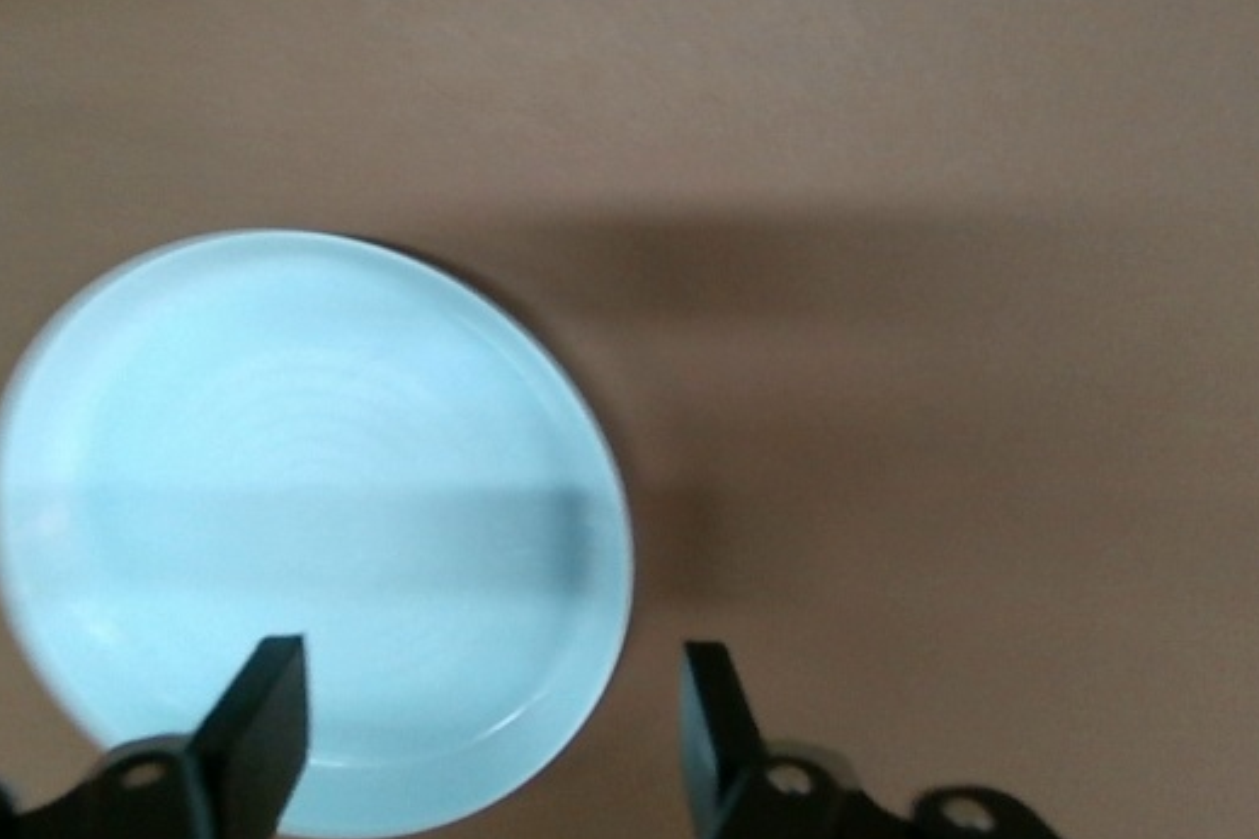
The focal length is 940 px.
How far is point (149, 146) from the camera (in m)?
0.262
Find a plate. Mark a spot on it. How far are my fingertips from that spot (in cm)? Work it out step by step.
Where the fingertips would meet: at (499, 687), depth ≈ 16.4 cm
Plate: at (272, 432), depth ≈ 27.4 cm
Forward = object depth − fingertip depth = 27.4 − 16.4 = 11.0 cm
Right of the fingertips ≈ -7.4 cm
Down from the fingertips ≈ -3.4 cm
Straight-line distance = √(forward² + right² + down²) = √(11.0² + (-7.4)² + (-3.4)²) = 13.7 cm
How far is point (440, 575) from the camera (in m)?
0.278
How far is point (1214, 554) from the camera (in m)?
0.255
